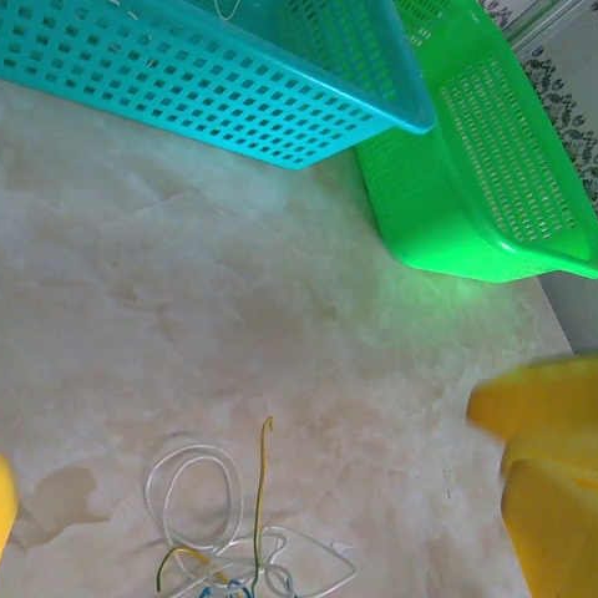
Fingertips to the teal basket at pixel 289,84, what's the distance? (Unit: cm) Reply in plain English.

approx 24.8 centimetres

